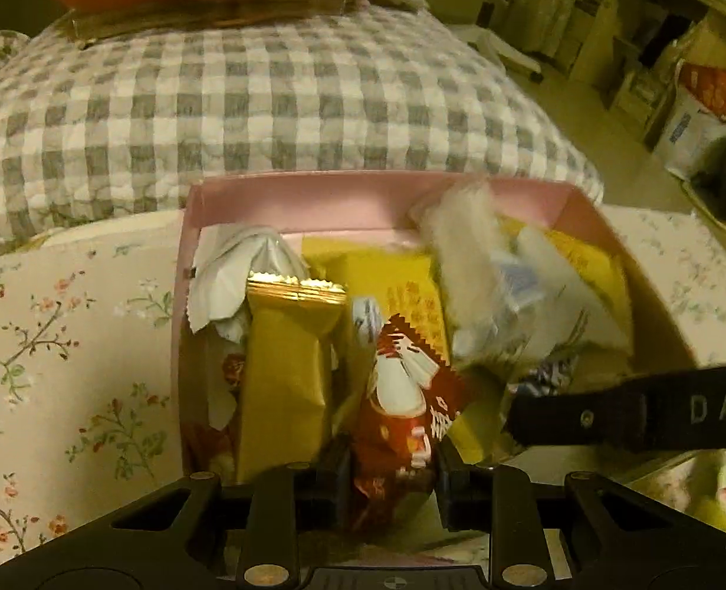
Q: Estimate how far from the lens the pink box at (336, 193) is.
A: 25.0cm
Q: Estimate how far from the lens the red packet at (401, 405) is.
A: 12.9cm
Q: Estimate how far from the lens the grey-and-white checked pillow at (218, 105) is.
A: 24.6cm
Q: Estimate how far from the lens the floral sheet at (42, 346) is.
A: 18.5cm
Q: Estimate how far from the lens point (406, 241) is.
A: 27.1cm
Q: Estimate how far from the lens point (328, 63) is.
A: 27.8cm
